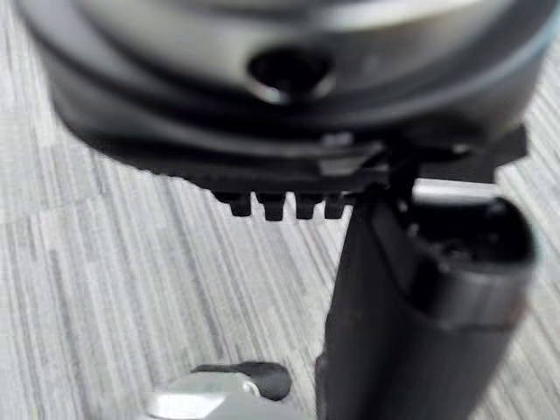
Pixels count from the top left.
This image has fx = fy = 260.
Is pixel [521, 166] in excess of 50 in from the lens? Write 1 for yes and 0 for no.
0
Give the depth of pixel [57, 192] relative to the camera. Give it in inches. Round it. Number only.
22
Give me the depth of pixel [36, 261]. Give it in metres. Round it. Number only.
0.52
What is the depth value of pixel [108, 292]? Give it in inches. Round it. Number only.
21
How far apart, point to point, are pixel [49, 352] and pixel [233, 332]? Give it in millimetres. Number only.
341
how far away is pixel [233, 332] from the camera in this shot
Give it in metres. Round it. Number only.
0.55
